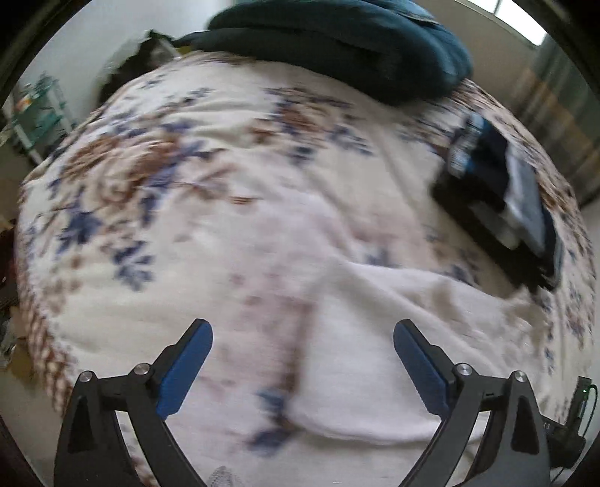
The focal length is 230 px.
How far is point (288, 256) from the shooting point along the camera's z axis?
26.8 centimetres

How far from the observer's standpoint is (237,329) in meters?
0.223

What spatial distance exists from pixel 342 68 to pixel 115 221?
524mm

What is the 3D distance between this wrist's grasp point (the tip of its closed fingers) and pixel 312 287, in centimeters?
12.7

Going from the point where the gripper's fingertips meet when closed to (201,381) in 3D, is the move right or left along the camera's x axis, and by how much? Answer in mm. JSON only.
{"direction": "left", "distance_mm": 105}

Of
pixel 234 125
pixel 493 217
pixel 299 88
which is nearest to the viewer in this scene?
pixel 493 217

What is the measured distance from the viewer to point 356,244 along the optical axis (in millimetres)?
289

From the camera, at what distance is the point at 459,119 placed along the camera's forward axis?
0.494 meters

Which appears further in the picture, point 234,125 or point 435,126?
point 435,126

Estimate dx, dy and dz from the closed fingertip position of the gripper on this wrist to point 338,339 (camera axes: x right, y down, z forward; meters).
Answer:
(0.035, 0.051, 0.094)

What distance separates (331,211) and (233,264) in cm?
14.2

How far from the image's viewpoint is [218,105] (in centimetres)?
35.7

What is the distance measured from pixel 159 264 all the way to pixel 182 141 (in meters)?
0.213

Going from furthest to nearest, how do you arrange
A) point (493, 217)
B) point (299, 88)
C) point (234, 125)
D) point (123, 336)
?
1. point (299, 88)
2. point (234, 125)
3. point (493, 217)
4. point (123, 336)

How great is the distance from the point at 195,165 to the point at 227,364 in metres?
0.270

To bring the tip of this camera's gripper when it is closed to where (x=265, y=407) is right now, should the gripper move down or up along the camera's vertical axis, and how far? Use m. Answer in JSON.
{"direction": "down", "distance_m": 0.120}

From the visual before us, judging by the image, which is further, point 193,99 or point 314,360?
point 193,99

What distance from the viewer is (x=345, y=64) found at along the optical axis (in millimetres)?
378

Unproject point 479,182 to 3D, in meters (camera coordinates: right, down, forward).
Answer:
(0.265, -0.108, 0.268)

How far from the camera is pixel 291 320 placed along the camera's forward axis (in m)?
0.238

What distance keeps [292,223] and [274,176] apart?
7.9cm

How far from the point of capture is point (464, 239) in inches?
12.25

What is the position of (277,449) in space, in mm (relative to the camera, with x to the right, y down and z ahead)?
(-28, 204, 179)

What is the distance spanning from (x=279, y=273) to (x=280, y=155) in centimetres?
18.2

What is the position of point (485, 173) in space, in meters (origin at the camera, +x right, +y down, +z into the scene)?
(0.280, -0.125, 0.265)

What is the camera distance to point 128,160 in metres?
0.290
